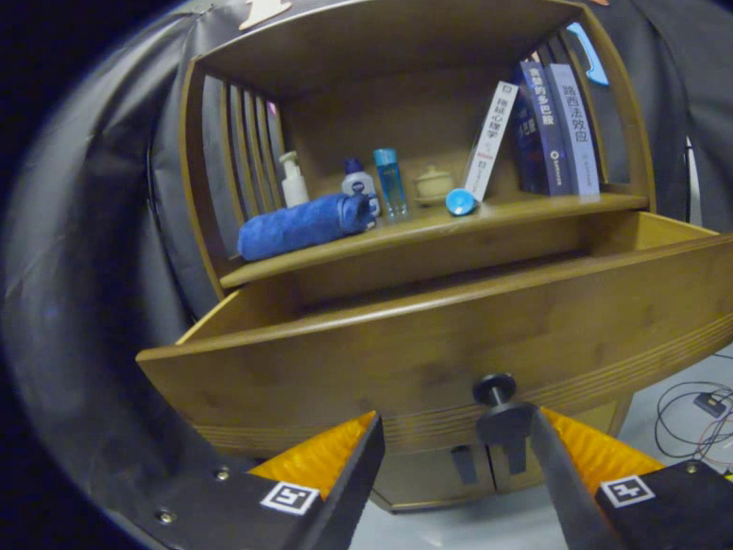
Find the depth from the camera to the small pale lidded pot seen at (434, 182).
508 mm.
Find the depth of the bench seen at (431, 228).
300 mm.
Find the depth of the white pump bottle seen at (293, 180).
539 mm.
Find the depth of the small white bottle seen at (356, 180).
556 mm.
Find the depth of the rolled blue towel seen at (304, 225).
365 mm.
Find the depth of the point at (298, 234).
370 mm.
